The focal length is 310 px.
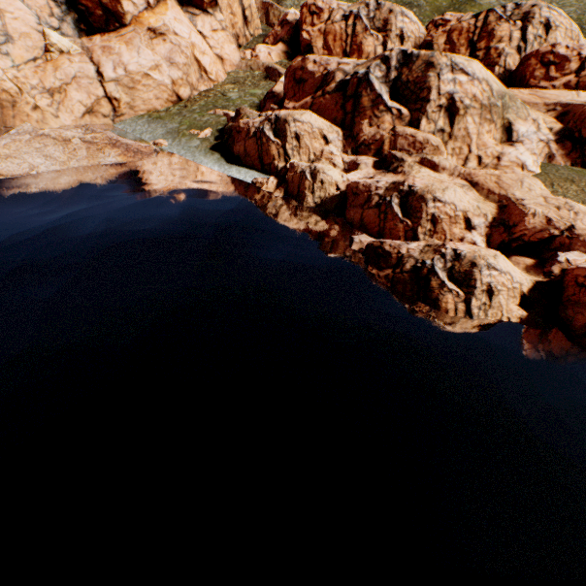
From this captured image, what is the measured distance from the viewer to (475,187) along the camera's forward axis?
723 inches

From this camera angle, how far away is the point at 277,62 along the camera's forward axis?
143 feet

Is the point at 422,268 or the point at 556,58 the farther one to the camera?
the point at 556,58

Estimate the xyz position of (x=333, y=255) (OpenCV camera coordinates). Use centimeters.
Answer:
(208, -196, 1598)

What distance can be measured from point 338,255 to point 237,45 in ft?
160

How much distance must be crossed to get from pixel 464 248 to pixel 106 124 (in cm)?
3563

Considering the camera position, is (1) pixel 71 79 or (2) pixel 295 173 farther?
(1) pixel 71 79

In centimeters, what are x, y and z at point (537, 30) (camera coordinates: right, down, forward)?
(2749, -2949, 3429)

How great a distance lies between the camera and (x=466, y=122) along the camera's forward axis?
2149 centimetres

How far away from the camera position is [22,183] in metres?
18.1

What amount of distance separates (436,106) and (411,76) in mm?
3082

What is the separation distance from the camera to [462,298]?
13.1 metres

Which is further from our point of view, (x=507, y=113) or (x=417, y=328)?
(x=507, y=113)

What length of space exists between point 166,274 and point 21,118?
26.8m

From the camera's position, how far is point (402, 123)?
21.5 meters

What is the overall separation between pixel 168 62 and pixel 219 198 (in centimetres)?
2542

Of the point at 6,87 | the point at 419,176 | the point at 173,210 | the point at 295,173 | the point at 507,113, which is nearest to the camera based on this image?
the point at 173,210

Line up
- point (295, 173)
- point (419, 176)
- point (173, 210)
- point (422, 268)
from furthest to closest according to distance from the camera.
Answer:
point (295, 173) > point (419, 176) > point (173, 210) > point (422, 268)

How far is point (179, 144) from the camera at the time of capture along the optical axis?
1081 inches

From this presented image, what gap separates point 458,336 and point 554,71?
35125 millimetres

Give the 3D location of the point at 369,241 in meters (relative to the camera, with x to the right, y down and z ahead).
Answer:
(4.27, -2.93, 17.31)

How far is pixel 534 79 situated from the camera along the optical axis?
30.8m

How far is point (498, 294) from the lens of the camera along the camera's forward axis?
13.1 metres
